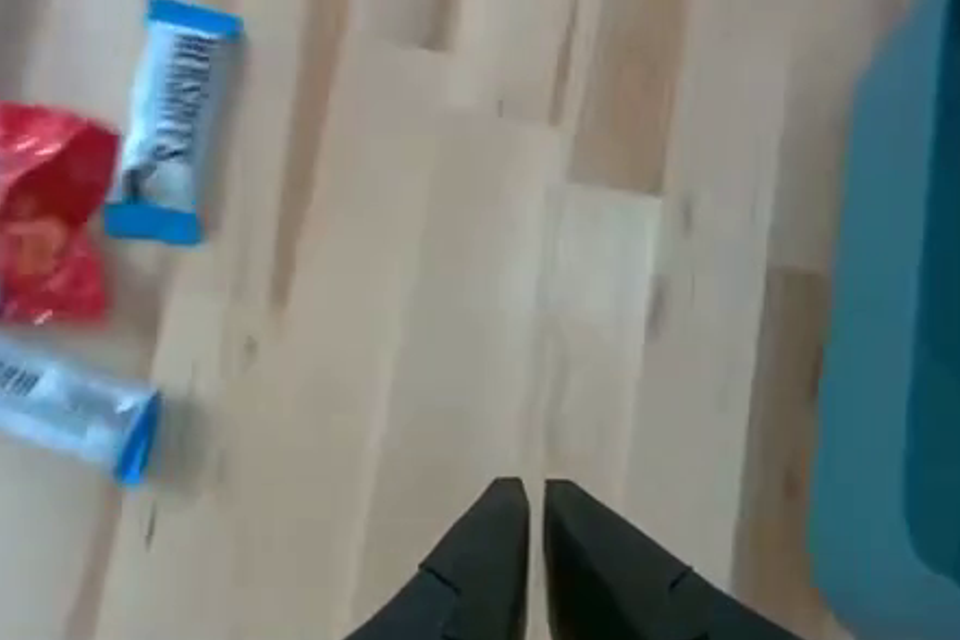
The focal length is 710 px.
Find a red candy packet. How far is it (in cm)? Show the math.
Position in the image: (22, 157)
Opposite edges: (11, 322), (25, 104)
Size in the image = √((25 − 11)² + (322 − 104)²) = 218 px
Real size ≈ 7.8 cm
Depth = focal length × real size ÷ size in the image = 710 × 7.8 ÷ 218 = 25.4 cm
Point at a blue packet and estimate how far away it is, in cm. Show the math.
Position in the image: (192, 31)
Opposite edges: (131, 115), (212, 131)
Size in the image = √((212 − 131)² + (131 − 115)²) = 83 px
Real size ≈ 2.9 cm
Depth = focal length × real size ÷ size in the image = 710 × 2.9 ÷ 83 = 24.8 cm
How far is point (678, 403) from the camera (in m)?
0.266
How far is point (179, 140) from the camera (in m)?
0.258
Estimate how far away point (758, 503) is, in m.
0.263
